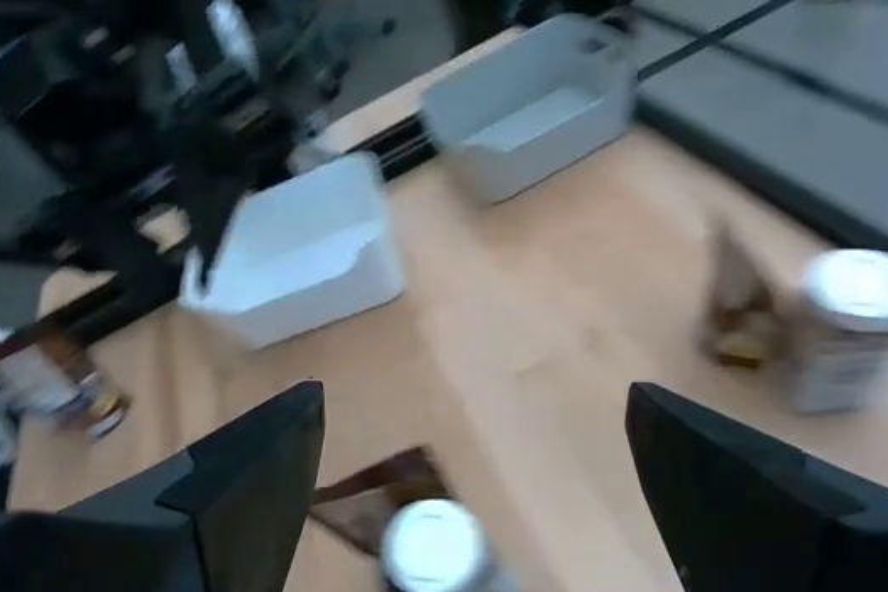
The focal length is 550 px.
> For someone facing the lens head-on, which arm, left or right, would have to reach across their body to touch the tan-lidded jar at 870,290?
Right.
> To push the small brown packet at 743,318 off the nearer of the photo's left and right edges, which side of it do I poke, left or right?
Left.
